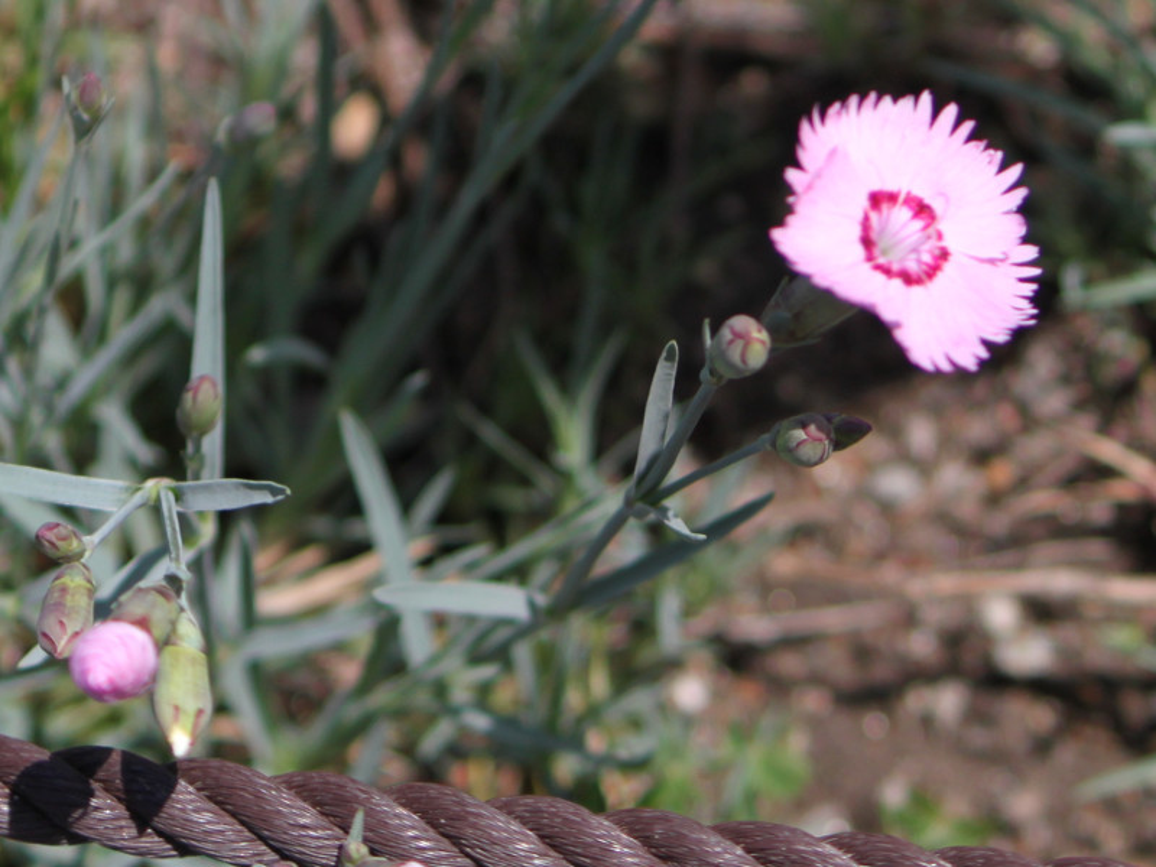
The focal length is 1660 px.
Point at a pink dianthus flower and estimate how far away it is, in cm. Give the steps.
Location: (912, 227)
Opposite edges: (814, 111), (1004, 340)
Apparent size = √((1004 - 814)² + (340 - 111)²) = 298 px
Real size ≈ 3.9 cm
Distance = focal length · real size / apparent size = 1660 · 3.9 / 298 = 21.7 cm
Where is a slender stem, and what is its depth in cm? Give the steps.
Location: (711, 468)
Opposite edges: (649, 500), (772, 437)
Apparent size = √((772 - 649)² + (500 - 437)²) = 138 px
Real size ≈ 1.9 cm
Distance = focal length · real size / apparent size = 1660 · 1.9 / 138 = 22.9 cm
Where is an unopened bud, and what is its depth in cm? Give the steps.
Location: (182, 687)
Opposite edges: (181, 757), (185, 611)
Apparent size = √((185 - 181)² + (757 - 611)²) = 146 px
Real size ≈ 1.9 cm
Distance = focal length · real size / apparent size = 1660 · 1.9 / 146 = 21.6 cm
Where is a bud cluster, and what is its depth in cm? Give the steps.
Location: (126, 640)
Opposite edges: (36, 531), (207, 721)
Apparent size = √((207 - 36)² + (721 - 531)²) = 256 px
Real size ≈ 3.4 cm
Distance = focal length · real size / apparent size = 1660 · 3.4 / 256 = 22.0 cm
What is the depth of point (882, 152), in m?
0.224
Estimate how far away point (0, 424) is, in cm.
29.0
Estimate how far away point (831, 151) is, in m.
0.216
